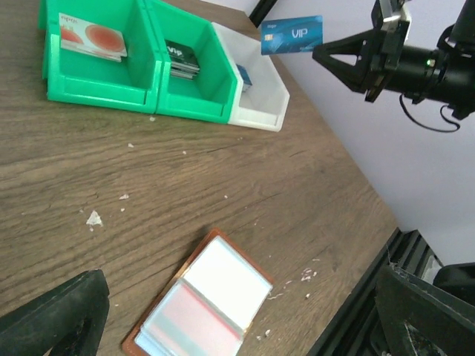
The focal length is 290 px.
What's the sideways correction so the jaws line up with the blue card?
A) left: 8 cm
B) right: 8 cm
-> B)
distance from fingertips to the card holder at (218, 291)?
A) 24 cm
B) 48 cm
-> A)
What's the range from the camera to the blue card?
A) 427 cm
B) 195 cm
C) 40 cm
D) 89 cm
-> C)
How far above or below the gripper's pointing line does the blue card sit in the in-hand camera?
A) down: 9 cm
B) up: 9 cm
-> B)
